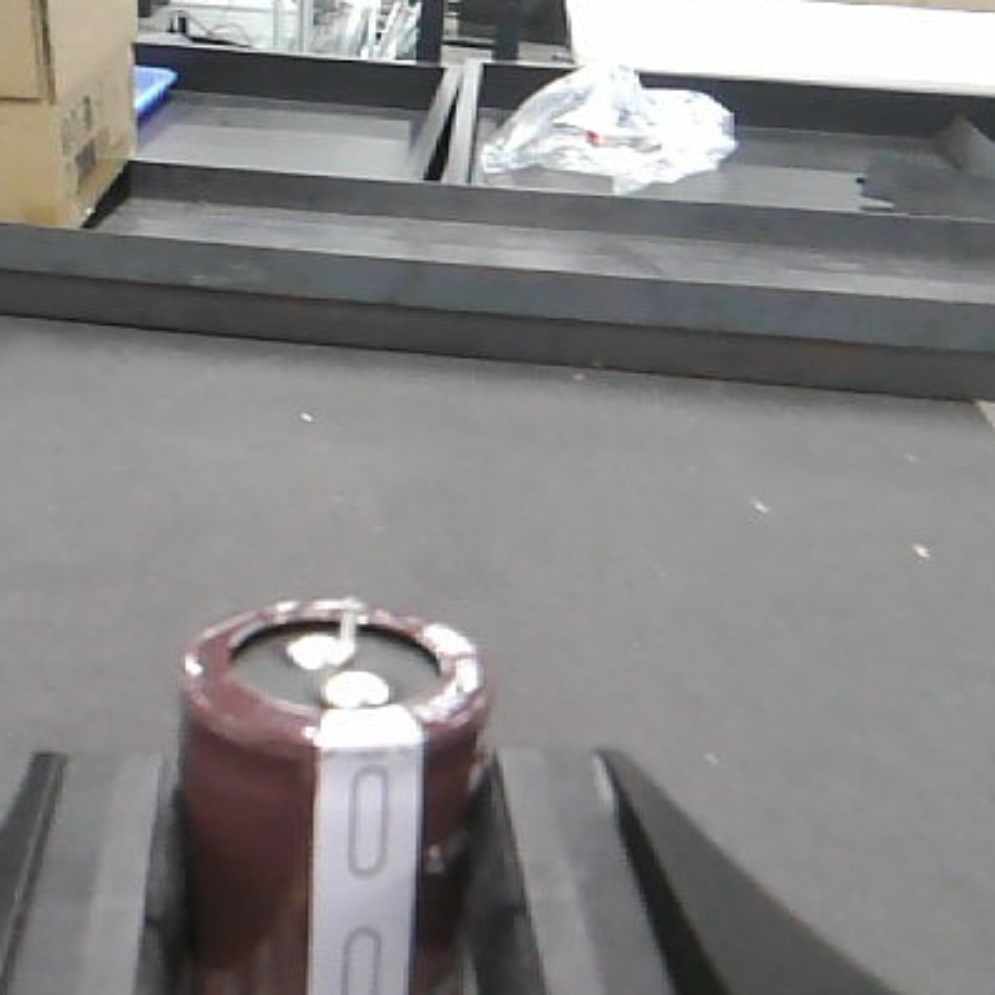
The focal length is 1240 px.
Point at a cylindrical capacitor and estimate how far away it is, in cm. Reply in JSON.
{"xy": [332, 710], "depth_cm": 10.9}
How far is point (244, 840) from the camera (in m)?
0.11
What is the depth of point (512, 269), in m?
0.90
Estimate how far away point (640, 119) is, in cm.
156.1
